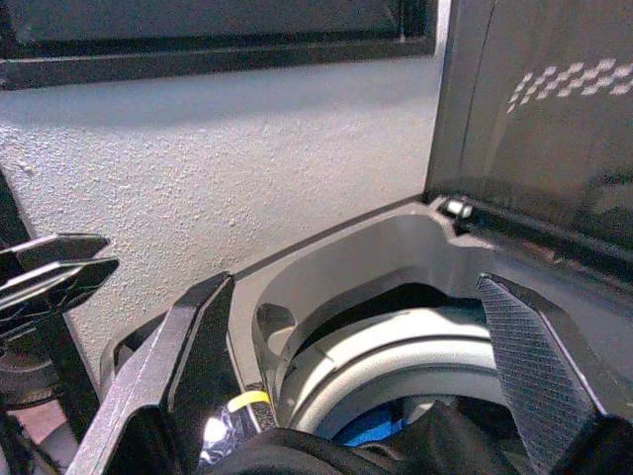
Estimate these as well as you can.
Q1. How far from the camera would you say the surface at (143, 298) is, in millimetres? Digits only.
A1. 508

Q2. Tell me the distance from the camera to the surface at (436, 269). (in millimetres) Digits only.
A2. 424

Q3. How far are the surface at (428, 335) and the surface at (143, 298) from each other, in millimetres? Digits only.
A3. 352

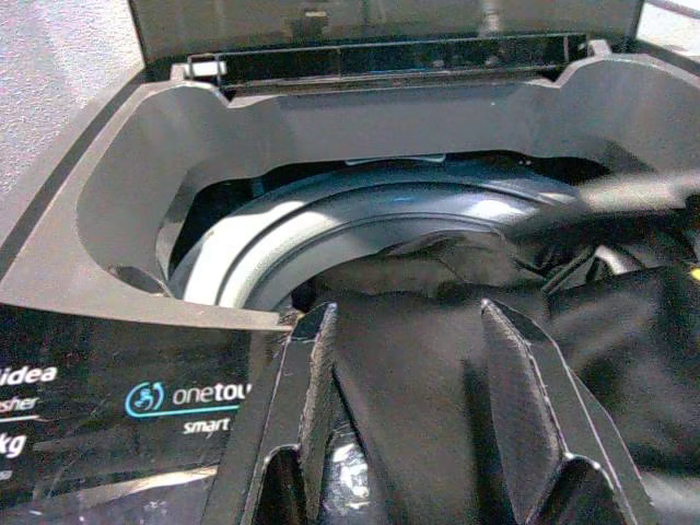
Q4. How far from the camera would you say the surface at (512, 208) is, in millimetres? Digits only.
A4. 468

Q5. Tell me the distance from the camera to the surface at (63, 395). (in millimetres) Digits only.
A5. 131

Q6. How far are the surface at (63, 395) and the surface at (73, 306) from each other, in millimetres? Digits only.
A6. 40

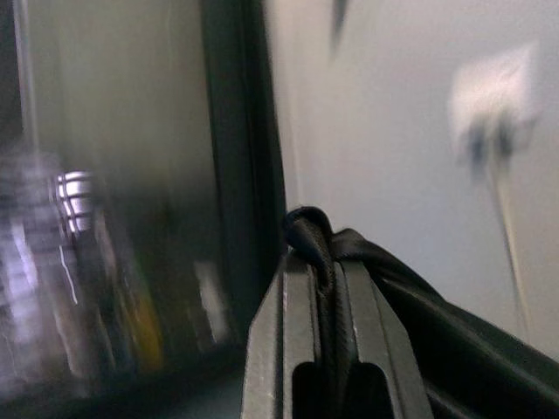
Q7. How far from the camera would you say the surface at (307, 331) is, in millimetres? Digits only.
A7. 72

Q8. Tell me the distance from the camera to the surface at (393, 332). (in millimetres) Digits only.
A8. 74

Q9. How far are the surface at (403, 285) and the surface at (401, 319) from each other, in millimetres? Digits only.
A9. 9

